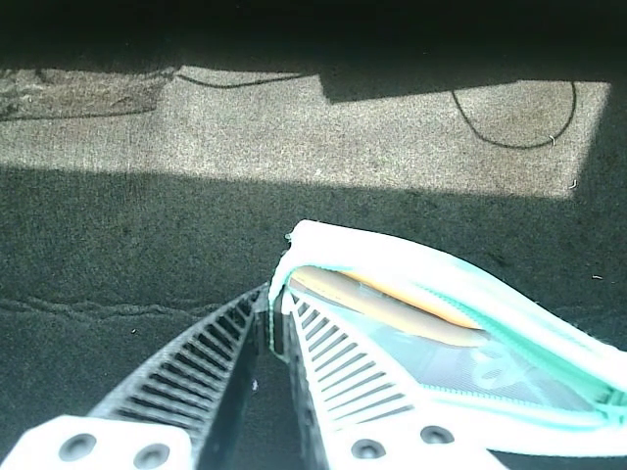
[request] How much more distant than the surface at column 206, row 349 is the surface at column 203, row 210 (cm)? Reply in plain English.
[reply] About 11 cm further away.
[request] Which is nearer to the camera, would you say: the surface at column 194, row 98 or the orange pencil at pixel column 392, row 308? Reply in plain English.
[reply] The orange pencil at pixel column 392, row 308 is in front.
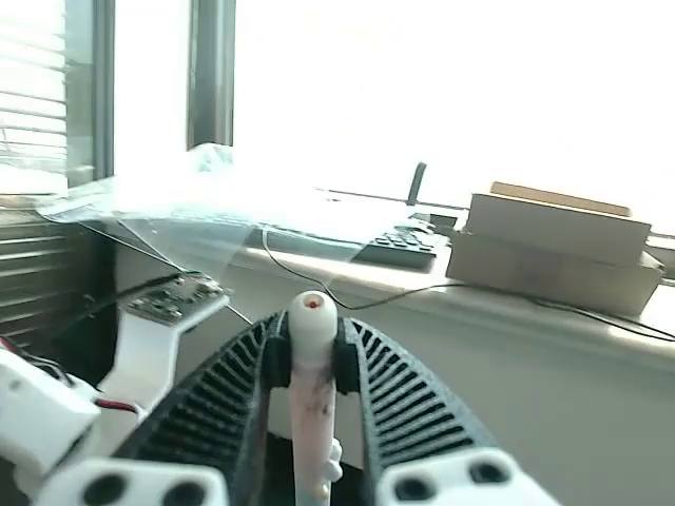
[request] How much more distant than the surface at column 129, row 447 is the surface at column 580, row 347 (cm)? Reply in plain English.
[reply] About 37 cm further away.
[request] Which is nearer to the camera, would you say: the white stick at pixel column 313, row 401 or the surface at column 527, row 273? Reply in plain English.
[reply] The white stick at pixel column 313, row 401 is in front.
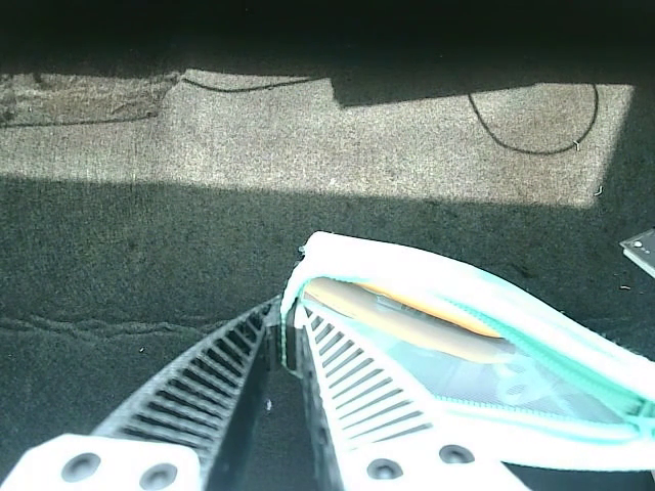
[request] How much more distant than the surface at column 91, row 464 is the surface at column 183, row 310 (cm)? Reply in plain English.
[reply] About 17 cm further away.
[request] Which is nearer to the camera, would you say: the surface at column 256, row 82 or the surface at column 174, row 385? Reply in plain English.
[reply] The surface at column 174, row 385 is in front.
